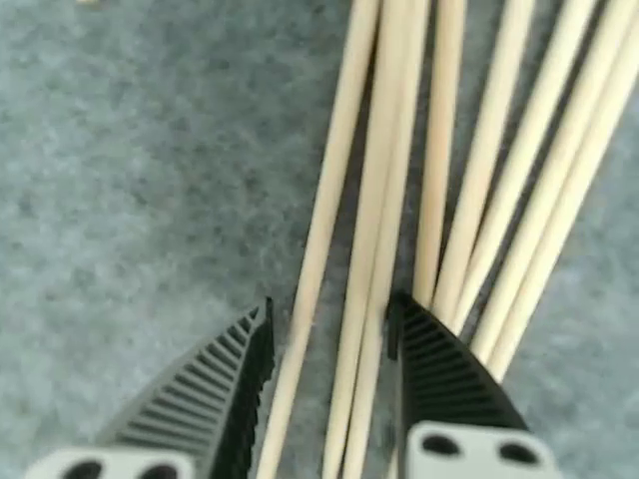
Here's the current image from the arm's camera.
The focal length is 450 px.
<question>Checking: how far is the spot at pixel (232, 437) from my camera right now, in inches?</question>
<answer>~3.3 inches.</answer>
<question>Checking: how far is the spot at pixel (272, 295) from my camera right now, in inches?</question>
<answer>~5.2 inches.</answer>
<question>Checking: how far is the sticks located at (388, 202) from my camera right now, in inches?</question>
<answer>~4.5 inches.</answer>
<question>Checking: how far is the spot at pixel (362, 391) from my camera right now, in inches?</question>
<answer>~5.2 inches.</answer>
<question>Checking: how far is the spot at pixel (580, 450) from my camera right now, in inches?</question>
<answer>~5.2 inches.</answer>
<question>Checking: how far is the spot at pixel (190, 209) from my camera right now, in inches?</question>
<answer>~4.8 inches.</answer>
